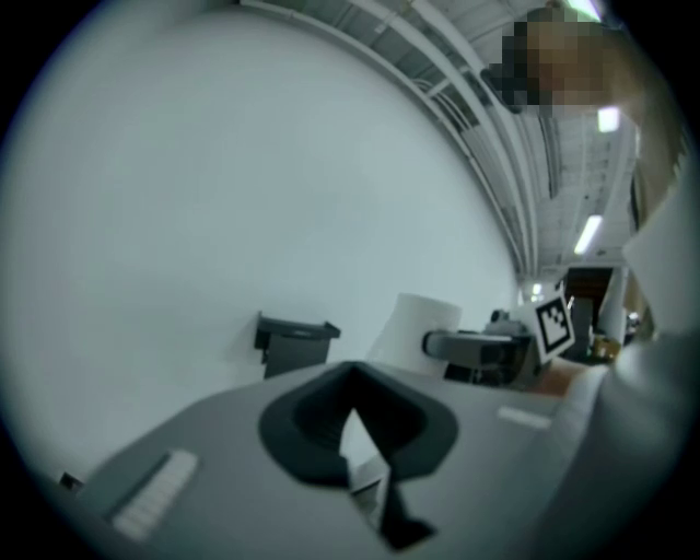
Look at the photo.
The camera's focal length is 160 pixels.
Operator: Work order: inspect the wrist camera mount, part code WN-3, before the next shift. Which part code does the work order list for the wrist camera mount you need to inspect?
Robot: The work order lists part code WN-3.
Operator: Could you figure out which of the point @ [294, 340] and the point at [273, 234] is farther away? Tell me briefly.
Robot: The point at [273, 234] lies farther out.
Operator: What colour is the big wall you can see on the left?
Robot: The wall is white, with a slightly greyish tint.
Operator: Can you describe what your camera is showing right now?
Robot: I see a fisheye view of an indoor space with a large plain wall on one side and exposed pipes or ducts running along the ceiling. A person stands on the right with their face pixelated, near a device carrying a square patterned marker. A dark, angular shape with a pale, pointed piece in it is in the foreground.
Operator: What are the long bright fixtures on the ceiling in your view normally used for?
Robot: They are normally used to light up the room.
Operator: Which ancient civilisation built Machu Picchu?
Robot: Machu Picchu was built by the Inca in the fifteenth century.
Operator: Which has the larger distance to the camera, the point at [459, 217] or the point @ [421, 327]? Tell me briefly.
Robot: That's the point at [459, 217].
Operator: Pick the farther one: the point at [207, 324] or the point at [347, 254]. Tell me briefly.
Robot: The point at [347, 254] is the farther one.
